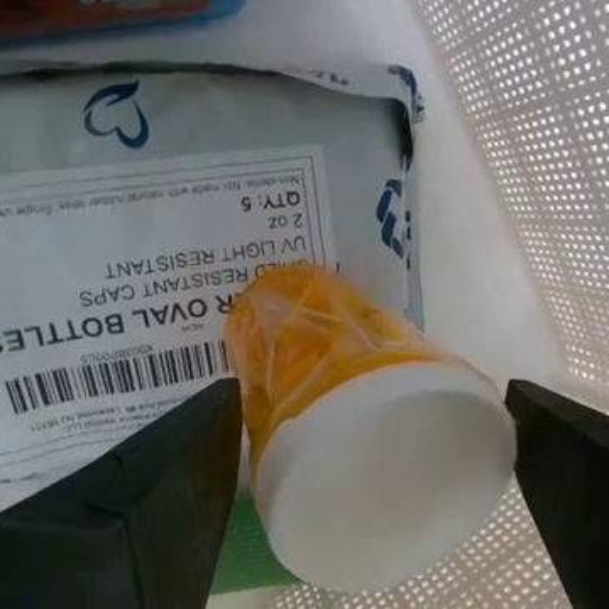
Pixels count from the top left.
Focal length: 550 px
The side offset from the fingertips to the grey-white soft pack @ (68, 269) works out to 7 cm left.
The gripper's remaining advance to be level with the grey-white soft pack @ (68, 269) is 3 cm.
In the gripper frame, the grey-white soft pack @ (68, 269)'s up/down displacement from the approach line is 2 cm up.
From the fingertips, the distance to the orange vial @ (345, 398) comes to 3 cm.
